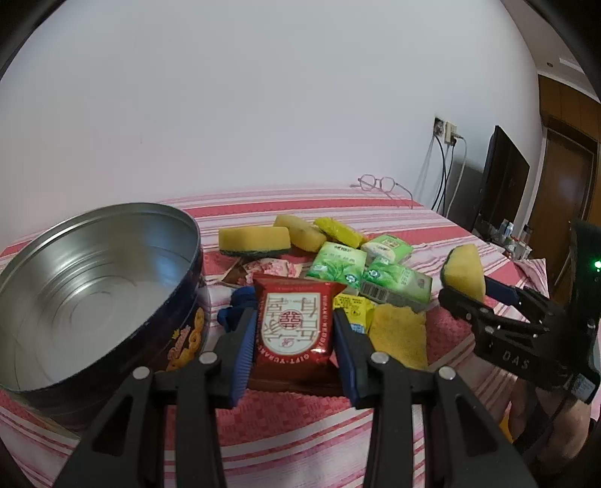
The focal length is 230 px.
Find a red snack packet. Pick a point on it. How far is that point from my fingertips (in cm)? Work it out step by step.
Where the fingertips would meet: pixel (293, 317), depth ≈ 13.1 cm
Red snack packet: pixel (295, 336), depth ≈ 9.1 cm
Ahead = object depth − fingertip depth = 9.1 − 13.1 = -4.0 cm
Right of the fingertips ≈ 0.1 cm
Down from the fingertips ≈ -0.2 cm
Straight-line distance = √(ahead² + right² + down²) = √((-4.0)² + 0.1² + (-0.2)²) = 4.0 cm
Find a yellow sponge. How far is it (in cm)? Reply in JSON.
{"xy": [462, 271], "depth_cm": 14.6}
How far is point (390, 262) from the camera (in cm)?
23.3
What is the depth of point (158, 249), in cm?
23.4
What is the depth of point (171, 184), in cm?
43.6
